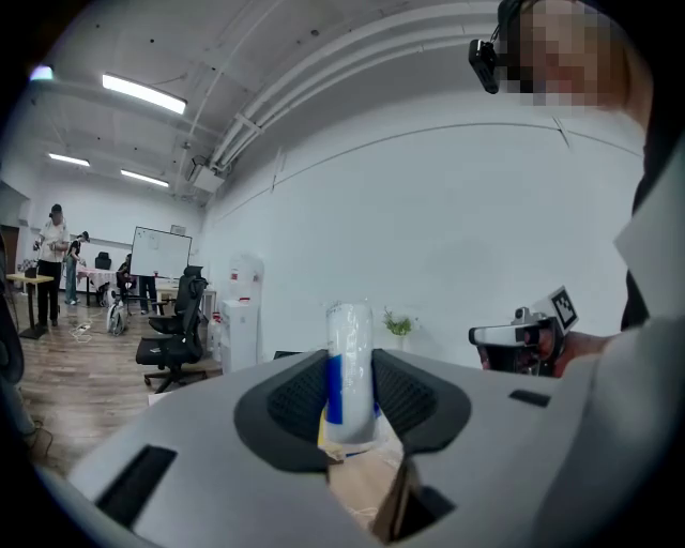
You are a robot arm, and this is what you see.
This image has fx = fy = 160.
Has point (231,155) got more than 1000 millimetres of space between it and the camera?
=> Yep
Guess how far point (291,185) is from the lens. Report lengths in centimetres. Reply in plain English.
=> From the viewpoint of this photo, point (291,185) is 143.1 centimetres away.
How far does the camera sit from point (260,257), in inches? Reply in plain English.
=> The camera sees point (260,257) at a depth of 62.3 inches.
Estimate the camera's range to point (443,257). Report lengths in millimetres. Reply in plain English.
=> From the viewpoint of this photo, point (443,257) is 706 millimetres away.
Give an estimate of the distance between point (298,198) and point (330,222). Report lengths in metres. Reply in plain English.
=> Measured point to point, point (298,198) and point (330,222) are 0.498 metres apart.
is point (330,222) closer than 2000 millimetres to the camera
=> Yep
